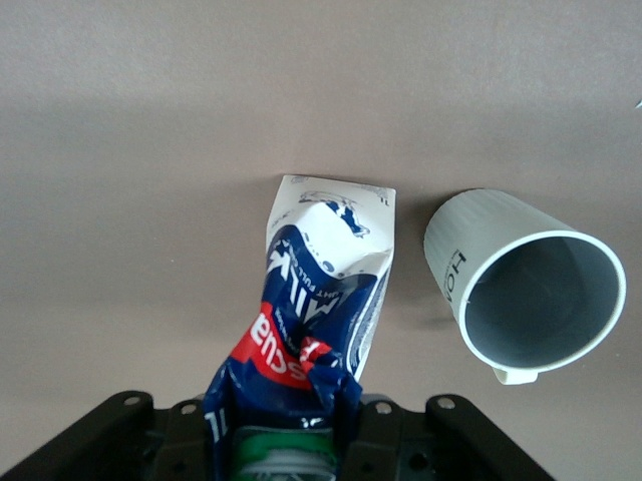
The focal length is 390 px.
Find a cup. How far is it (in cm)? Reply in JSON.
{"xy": [534, 288], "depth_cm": 25.3}
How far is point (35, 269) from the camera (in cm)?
29.7
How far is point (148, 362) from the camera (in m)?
0.327
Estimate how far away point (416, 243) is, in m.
0.282
